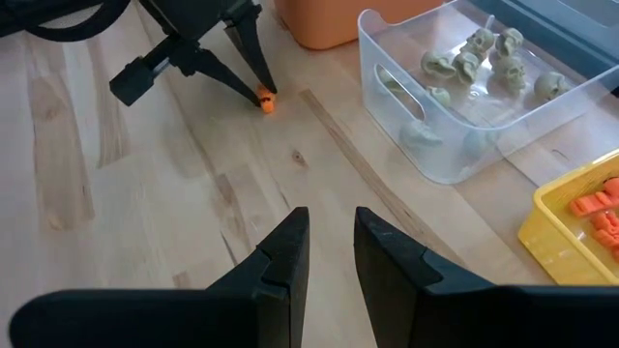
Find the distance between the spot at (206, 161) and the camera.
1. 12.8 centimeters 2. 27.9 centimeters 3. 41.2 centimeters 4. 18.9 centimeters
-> 2. 27.9 centimeters
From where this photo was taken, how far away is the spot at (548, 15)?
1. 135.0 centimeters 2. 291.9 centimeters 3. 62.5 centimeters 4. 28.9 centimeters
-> 4. 28.9 centimeters
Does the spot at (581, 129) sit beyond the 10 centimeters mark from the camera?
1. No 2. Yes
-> 2. Yes
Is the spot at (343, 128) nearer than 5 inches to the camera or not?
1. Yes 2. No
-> 2. No
